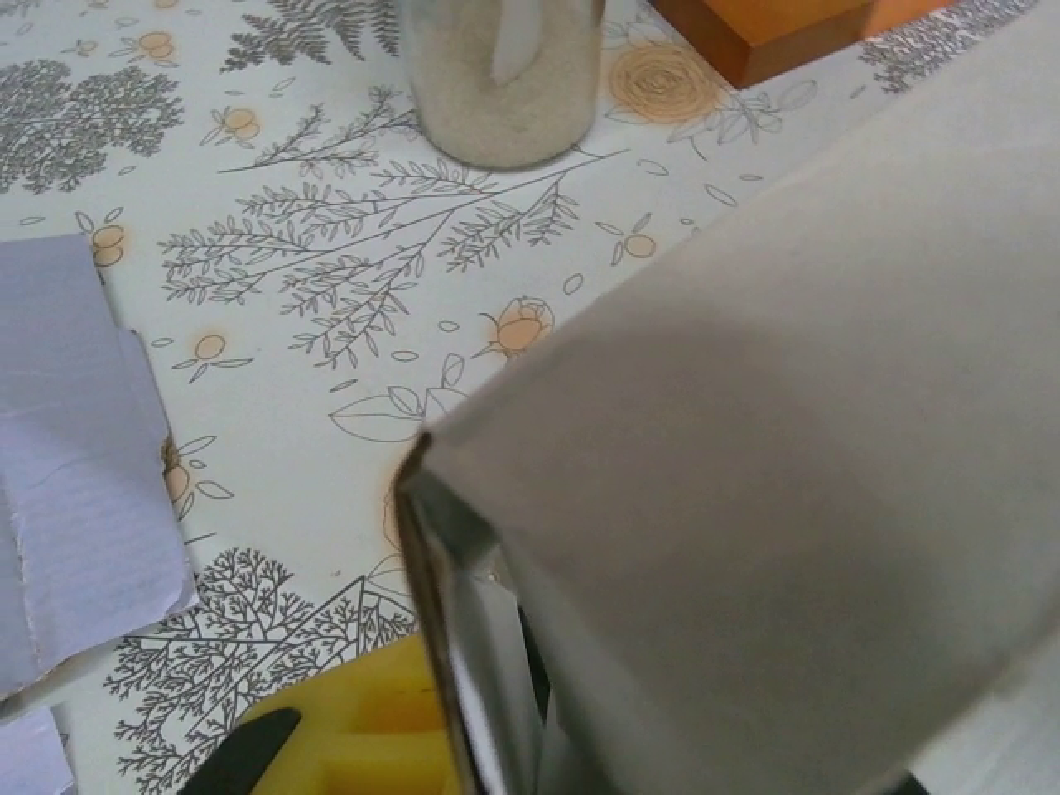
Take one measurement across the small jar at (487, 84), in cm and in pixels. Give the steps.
True size ≈ 5.9 cm
Opposite edges: (411, 84), (597, 84)
Apparent size = 597 - 411 = 186 px
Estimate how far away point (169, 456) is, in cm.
17.2
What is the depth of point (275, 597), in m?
0.156
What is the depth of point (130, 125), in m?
0.227
